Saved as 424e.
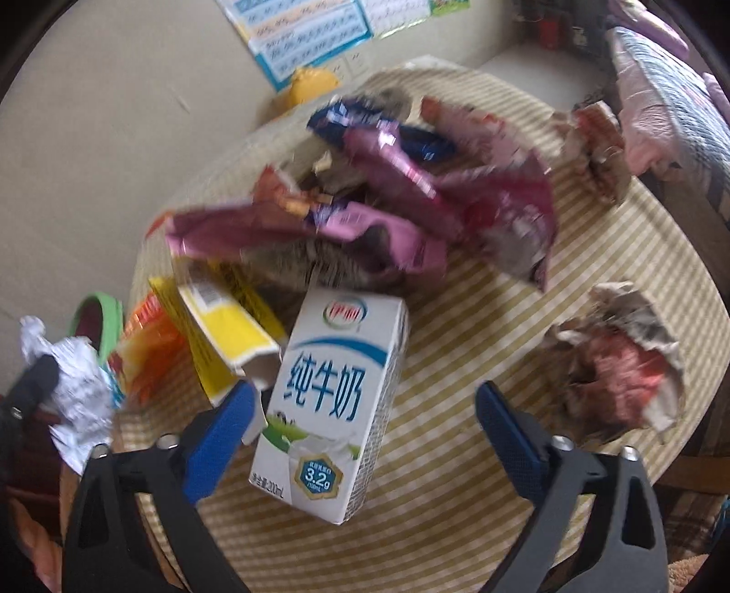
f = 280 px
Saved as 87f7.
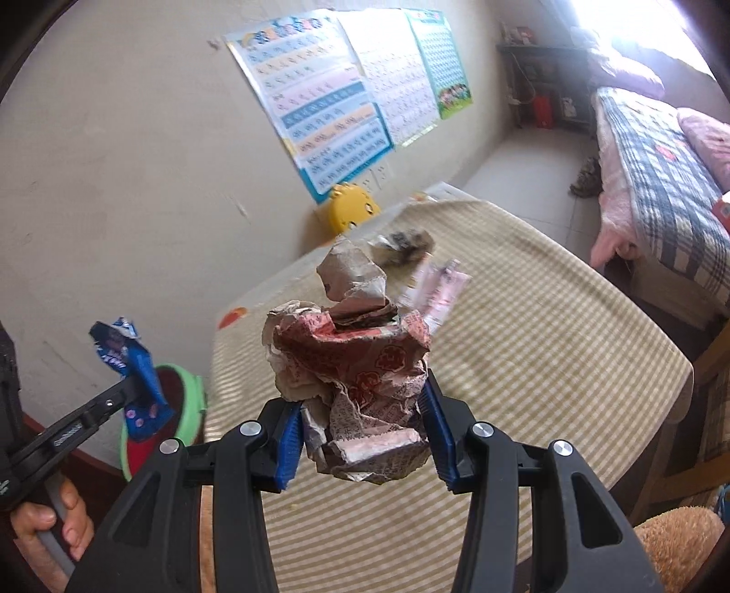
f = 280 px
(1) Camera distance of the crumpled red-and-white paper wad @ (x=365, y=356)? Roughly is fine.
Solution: approximately 9 centimetres
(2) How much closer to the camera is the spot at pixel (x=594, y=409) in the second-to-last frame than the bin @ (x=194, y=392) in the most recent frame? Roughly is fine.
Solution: 29 centimetres
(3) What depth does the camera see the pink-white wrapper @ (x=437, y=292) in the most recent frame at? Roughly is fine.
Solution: approximately 30 centimetres
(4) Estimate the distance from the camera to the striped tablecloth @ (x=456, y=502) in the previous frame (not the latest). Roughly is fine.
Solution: approximately 12 centimetres
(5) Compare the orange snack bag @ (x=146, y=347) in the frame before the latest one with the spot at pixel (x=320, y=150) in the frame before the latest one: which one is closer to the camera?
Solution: the orange snack bag @ (x=146, y=347) in the frame before the latest one
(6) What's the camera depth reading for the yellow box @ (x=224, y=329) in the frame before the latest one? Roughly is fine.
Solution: approximately 12 centimetres
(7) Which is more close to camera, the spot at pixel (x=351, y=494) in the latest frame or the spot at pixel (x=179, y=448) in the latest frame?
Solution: the spot at pixel (x=179, y=448) in the latest frame
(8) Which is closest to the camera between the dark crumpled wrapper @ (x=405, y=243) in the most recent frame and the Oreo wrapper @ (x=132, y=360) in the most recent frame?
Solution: the Oreo wrapper
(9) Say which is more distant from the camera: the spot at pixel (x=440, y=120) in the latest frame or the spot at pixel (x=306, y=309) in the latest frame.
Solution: the spot at pixel (x=440, y=120) in the latest frame
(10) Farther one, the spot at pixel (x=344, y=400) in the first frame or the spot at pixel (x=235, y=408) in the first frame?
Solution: the spot at pixel (x=344, y=400) in the first frame
